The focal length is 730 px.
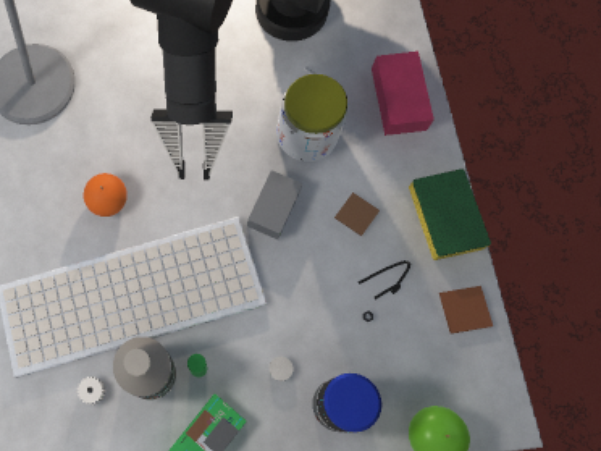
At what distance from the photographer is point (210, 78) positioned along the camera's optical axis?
0.805m

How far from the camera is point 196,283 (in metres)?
1.008

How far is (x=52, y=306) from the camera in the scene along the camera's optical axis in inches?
38.37

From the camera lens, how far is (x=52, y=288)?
0.984 m

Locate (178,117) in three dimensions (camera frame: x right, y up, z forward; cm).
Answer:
(-13.9, 12.3, 82.1)

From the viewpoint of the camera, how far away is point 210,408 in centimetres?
95.3

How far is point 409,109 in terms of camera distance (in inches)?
42.59

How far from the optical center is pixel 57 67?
106.9cm

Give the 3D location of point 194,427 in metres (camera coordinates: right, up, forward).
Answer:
(-0.138, -0.259, 0.945)

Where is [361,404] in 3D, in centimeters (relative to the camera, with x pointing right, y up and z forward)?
(6.4, -20.6, 88.3)

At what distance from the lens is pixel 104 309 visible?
3.230ft

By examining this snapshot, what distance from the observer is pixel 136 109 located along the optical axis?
3.552 ft
